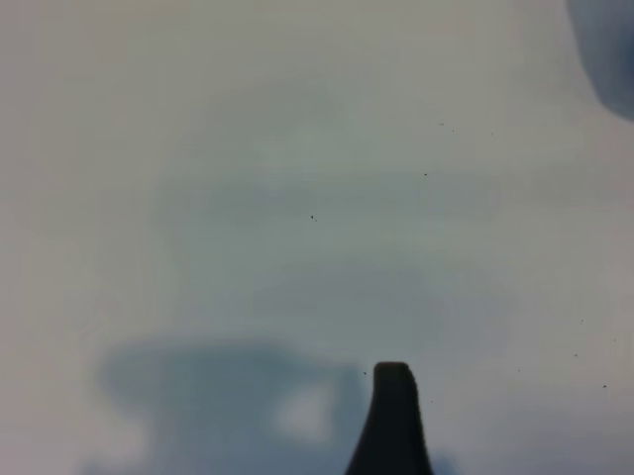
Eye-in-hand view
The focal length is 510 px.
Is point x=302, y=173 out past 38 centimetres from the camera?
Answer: Nope
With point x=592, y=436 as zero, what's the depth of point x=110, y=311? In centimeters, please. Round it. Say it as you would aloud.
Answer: Three centimetres
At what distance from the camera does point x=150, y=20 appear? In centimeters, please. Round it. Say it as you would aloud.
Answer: Thirty-two centimetres
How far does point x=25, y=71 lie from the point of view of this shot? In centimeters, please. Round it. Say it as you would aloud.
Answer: Thirty centimetres
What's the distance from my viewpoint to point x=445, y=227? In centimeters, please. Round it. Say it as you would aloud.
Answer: Twenty-four centimetres
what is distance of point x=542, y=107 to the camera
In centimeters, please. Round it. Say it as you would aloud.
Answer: Twenty-seven centimetres
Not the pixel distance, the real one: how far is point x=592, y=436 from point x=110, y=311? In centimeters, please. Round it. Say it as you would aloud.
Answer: Twenty centimetres
